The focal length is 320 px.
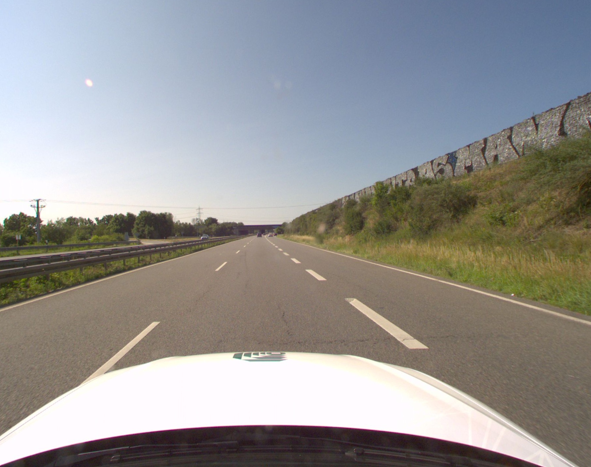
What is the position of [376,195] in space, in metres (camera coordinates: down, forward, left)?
(-3.93, 35.15, -8.23)

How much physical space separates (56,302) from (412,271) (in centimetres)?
1162

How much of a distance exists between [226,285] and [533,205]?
1388 centimetres

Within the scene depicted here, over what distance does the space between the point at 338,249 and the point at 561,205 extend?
15.9 meters

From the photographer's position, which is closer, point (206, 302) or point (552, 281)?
point (206, 302)

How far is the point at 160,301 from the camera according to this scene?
7169 mm

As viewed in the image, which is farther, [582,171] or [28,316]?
[582,171]

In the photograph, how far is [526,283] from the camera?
332 inches

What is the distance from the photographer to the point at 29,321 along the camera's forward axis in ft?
17.6

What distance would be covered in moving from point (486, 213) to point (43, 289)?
19.3 metres

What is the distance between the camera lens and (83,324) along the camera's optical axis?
17.1 ft

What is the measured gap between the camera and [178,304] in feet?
22.5

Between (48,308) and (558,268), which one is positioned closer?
(48,308)

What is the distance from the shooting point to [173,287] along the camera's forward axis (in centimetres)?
921

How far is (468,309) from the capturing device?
21.8 feet

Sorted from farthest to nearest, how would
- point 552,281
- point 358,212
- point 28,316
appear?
point 358,212, point 552,281, point 28,316

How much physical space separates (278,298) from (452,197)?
1601 cm

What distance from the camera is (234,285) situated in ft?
31.0

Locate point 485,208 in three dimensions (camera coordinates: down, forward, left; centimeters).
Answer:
(-130, 1797, -962)

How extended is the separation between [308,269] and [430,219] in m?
10.8

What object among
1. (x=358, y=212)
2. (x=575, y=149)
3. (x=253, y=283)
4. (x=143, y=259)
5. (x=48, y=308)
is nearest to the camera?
(x=48, y=308)

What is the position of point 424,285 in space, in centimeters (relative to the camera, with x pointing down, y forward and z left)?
(143, 947, -348)

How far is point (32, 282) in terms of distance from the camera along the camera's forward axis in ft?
29.2
